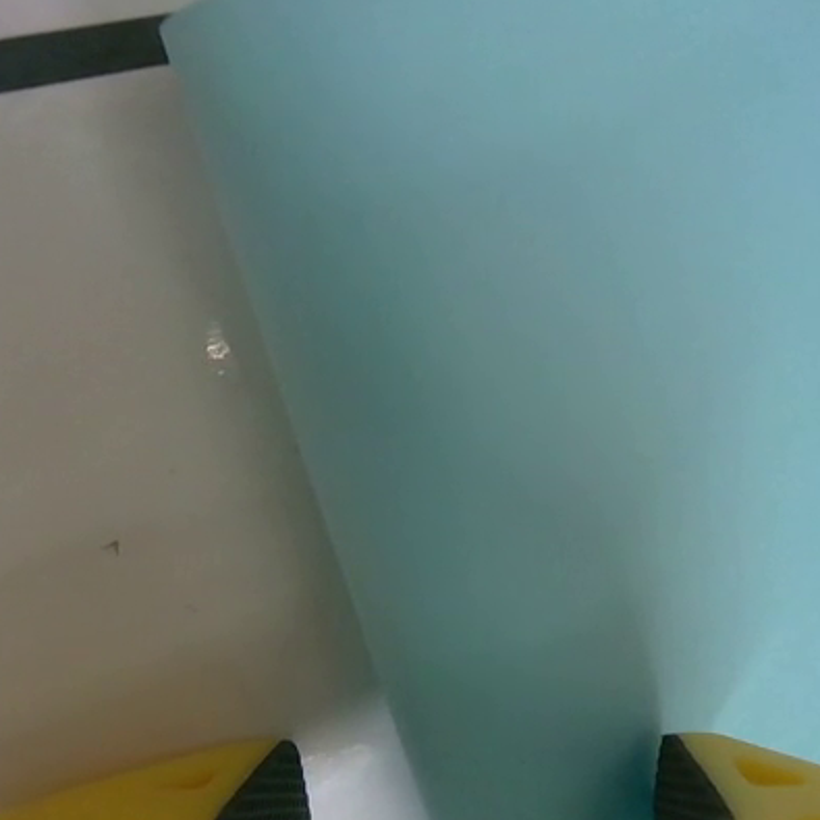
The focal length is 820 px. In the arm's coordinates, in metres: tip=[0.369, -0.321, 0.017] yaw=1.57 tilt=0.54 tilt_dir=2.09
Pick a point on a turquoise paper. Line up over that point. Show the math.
Turquoise paper: pixel (557, 214)
Spot straight below the gripper: (451, 743)
Error right in the image: about 0.012 m
Error up in the image: about 0.062 m
Image right, in the arm's axes = (cos(yaw), sin(yaw)) = (cos(1.57), sin(1.57)) = (0.001, 1.000)
Image up, in the arm's axes = (-sin(yaw), cos(yaw)) = (-1.000, 0.001)
Move = error right * image right + error up * image up = 0.012 * (0.001, 1.000) + 0.062 * (-1.000, 0.001) = (-0.062, 0.012) m
New position = tip + move = (0.369, -0.321) + (-0.062, 0.012) = (0.307, -0.309) m
Distance to move = sqrt((-0.062)^2 + 0.012^2) = 0.063 m
Lined up before moving (within 0.02 m)? 0.063 >= 0.02, so no
